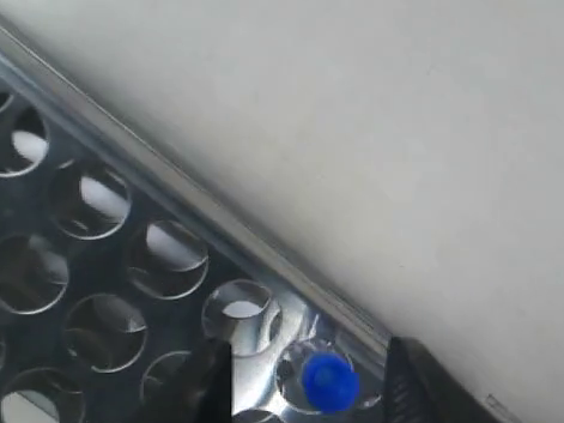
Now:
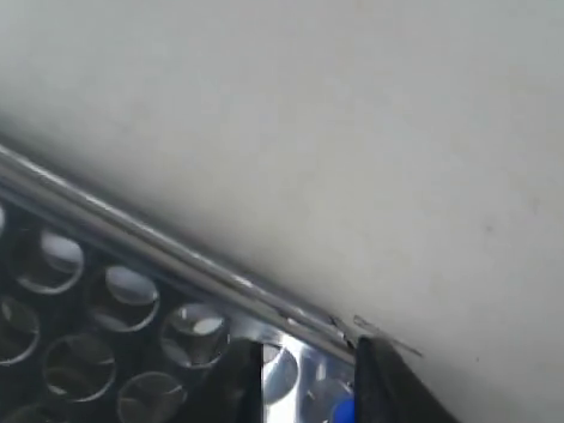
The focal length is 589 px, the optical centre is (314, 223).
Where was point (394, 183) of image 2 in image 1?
[556, 258]
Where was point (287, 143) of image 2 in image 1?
[450, 197]
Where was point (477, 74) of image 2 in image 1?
out of view
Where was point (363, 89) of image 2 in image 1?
[541, 151]
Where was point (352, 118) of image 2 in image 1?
[523, 180]
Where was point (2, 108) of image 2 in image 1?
[165, 118]
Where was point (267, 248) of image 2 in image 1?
[409, 306]
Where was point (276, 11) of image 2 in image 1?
[463, 54]
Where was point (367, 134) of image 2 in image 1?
[536, 200]
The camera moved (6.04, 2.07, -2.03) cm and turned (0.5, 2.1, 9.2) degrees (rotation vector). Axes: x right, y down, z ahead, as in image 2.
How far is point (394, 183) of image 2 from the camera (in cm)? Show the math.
Same point in image 1: (556, 258)
Lens distortion: small
Without the rotation = (556, 258) rotated by (-0.5, -2.1, -9.2) degrees = (534, 226)
Disparity in x = 534 − 394 = 140 px
Pixels from centre = 534 − 314 = 220 px
Depth = (focal length × move right − pixels from centre × move ahead) ÷ disparity = (589 × 6.04 − 220 × (-2.03)) ÷ 140 = (3557.56 − (-446.6)) ÷ 140 = 4004.16 ÷ 140 = 28.6 cm
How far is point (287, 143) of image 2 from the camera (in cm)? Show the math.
Same point in image 1: (450, 197)
Lens distortion: small
Without the rotation = (450, 197) rotated by (-0.5, -2.1, -9.2) degrees = (422, 183)
Disparity in x = 422 − 287 = 135 px
Pixels from centre = 422 − 314 = 108 px
Depth = (focal length × move right − pixels from centre × move ahead) ÷ disparity = (589 × 6.04 − 108 × (-2.03)) ÷ 135 = (3557.56 − (-219.24)) ÷ 135 = 3776.8 ÷ 135 = 28.0 cm
